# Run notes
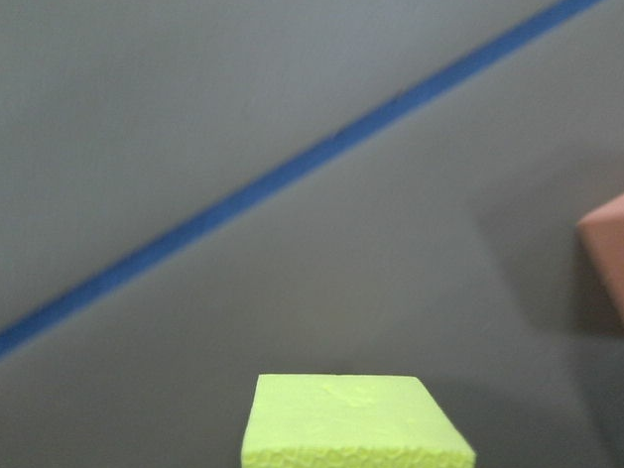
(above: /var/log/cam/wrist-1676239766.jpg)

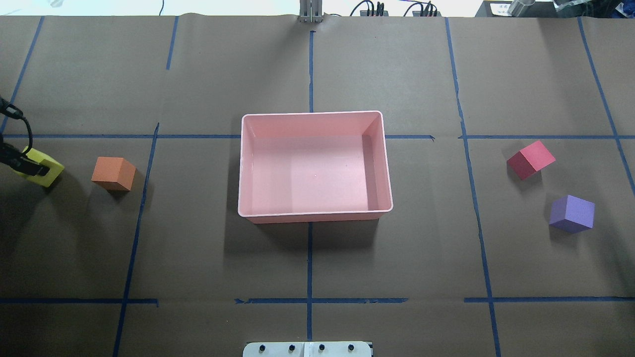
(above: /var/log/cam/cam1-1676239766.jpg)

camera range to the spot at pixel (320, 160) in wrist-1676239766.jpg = 21 cm
